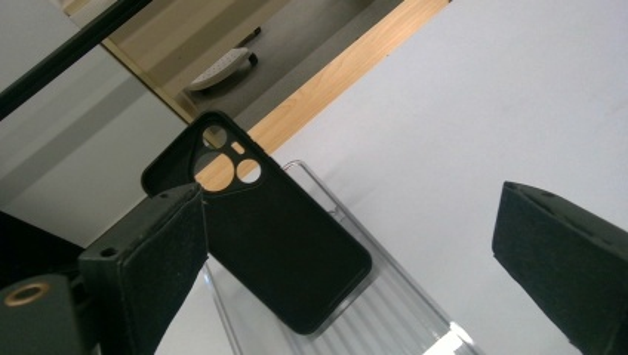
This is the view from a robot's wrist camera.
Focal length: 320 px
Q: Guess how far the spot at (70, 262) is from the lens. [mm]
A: 1202 mm, roughly.
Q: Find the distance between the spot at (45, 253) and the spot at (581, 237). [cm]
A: About 146.8 cm.
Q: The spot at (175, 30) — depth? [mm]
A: That's 1153 mm.
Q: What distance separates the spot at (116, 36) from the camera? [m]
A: The depth is 1.078 m.
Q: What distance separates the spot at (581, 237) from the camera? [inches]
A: It's about 2.4 in away.
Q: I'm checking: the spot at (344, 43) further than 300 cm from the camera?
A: No
